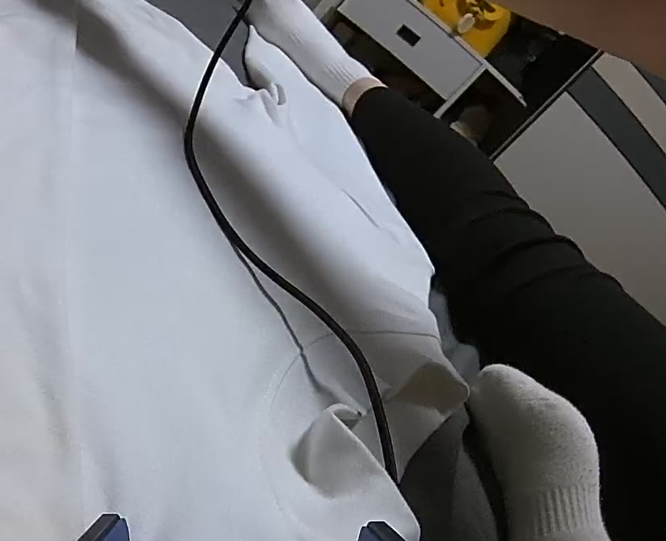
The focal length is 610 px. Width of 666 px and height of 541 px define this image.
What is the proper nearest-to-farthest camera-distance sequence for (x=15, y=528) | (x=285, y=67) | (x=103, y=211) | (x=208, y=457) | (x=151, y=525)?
(x=15, y=528) → (x=151, y=525) → (x=208, y=457) → (x=103, y=211) → (x=285, y=67)

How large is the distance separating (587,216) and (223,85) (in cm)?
189.7

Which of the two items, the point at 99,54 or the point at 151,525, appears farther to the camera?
the point at 99,54

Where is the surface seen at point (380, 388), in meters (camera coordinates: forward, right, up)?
(0.291, 0.023, -0.057)

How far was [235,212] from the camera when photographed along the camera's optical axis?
32.0cm

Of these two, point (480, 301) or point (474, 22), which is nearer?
point (480, 301)

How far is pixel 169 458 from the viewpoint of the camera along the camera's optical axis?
0.171 meters

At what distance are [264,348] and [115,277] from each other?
0.228 feet

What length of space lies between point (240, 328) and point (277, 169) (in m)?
0.183

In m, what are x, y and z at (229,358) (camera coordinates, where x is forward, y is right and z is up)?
(0.229, -0.039, -0.033)

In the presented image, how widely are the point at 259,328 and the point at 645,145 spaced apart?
209.2 cm

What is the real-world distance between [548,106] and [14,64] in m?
1.986

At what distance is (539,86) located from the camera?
2.033 meters

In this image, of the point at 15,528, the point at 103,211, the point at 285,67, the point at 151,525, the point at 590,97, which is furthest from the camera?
the point at 590,97

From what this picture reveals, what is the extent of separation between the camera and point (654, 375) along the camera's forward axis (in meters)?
0.365

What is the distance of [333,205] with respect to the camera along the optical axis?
428 millimetres

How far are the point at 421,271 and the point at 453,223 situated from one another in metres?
0.076

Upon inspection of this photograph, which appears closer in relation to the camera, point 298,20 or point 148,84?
point 148,84

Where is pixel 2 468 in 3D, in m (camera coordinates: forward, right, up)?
(0.128, -0.081, -0.047)

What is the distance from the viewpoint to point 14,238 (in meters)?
0.190

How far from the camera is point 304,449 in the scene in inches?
8.65

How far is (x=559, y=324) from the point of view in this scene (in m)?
0.409

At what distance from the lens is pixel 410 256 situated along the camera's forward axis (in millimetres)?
464
